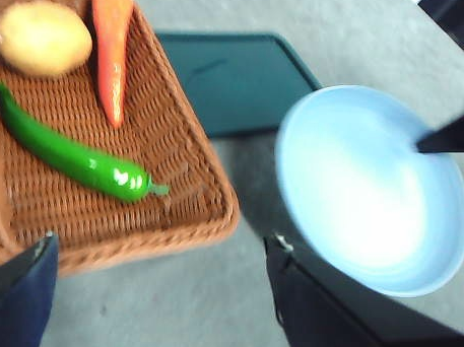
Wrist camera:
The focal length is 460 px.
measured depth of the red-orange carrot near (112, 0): 0.445 m
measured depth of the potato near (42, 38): 0.394 m
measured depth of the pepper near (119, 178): 0.363 m
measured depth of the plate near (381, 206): 0.436 m
